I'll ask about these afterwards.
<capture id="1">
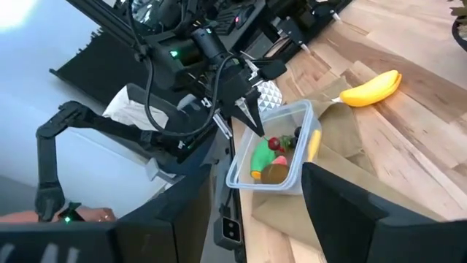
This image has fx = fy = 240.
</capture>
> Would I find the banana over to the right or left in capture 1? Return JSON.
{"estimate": "right"}
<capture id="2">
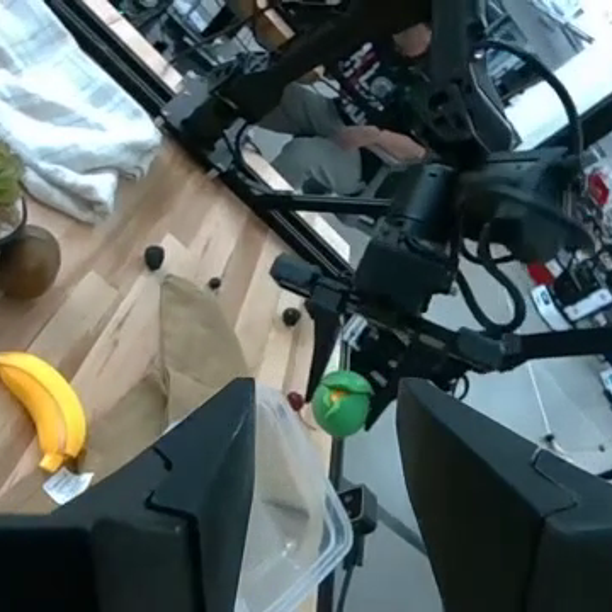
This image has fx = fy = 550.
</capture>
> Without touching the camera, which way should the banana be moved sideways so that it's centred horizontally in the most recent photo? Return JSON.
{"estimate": "right"}
